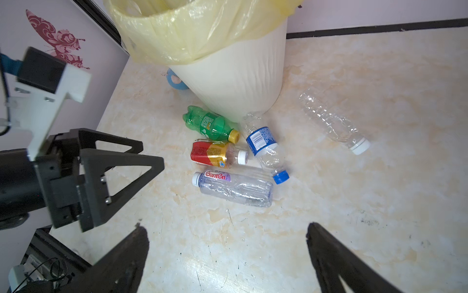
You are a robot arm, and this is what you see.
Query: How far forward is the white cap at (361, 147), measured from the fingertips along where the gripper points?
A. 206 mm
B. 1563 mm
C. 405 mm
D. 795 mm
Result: A.
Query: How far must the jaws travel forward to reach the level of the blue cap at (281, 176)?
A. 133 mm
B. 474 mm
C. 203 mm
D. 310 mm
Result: C.
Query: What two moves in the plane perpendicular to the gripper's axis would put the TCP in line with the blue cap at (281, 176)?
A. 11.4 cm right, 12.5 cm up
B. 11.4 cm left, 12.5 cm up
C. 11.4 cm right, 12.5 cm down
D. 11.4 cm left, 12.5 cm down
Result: C.
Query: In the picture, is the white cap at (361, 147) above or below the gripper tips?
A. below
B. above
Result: B.
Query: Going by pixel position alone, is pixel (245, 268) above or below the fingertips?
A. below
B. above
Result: A.
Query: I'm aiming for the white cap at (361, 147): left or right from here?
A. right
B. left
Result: A.
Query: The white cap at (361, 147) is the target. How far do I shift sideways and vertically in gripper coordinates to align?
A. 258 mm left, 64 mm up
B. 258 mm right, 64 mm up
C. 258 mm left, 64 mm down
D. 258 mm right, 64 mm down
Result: D.
